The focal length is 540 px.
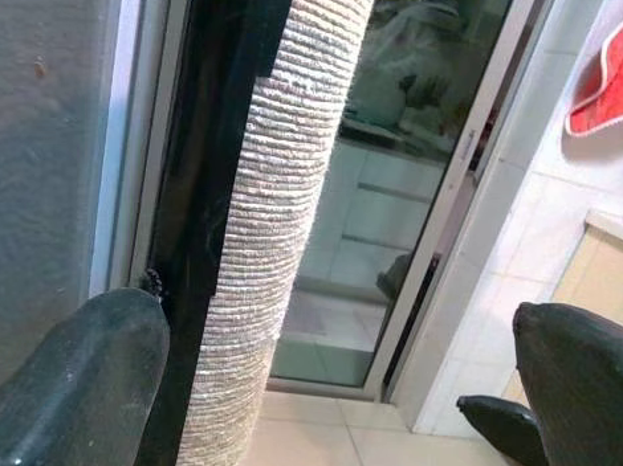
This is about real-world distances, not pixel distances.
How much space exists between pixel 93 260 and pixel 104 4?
4.6 cm

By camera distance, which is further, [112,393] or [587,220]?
[587,220]

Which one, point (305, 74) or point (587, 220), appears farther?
point (587, 220)

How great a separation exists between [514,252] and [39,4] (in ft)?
4.271

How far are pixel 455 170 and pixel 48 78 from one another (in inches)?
50.75

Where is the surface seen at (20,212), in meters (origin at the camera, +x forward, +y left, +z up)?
(0.099, 0.055, 0.004)

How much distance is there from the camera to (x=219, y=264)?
10.4cm

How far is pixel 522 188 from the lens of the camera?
1.220 metres

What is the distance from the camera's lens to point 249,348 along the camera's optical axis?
117mm

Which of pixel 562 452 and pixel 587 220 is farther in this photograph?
pixel 587 220

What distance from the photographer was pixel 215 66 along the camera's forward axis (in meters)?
0.092

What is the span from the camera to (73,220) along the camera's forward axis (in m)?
0.103

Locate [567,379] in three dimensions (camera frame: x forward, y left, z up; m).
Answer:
(0.083, -0.039, -0.023)

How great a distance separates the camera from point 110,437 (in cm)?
7.1

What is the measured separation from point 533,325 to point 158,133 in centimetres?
7.5

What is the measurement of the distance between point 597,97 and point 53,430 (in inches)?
49.95

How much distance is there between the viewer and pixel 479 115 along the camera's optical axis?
1276 mm

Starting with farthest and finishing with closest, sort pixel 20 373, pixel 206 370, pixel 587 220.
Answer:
1. pixel 587 220
2. pixel 206 370
3. pixel 20 373

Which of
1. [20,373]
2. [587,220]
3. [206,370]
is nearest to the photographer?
[20,373]

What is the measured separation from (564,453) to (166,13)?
0.312 ft

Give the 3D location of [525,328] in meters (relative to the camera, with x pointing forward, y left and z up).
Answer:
(0.097, -0.038, -0.017)

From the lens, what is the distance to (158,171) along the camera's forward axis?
0.326 feet

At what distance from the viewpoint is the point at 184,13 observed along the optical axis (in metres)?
0.090
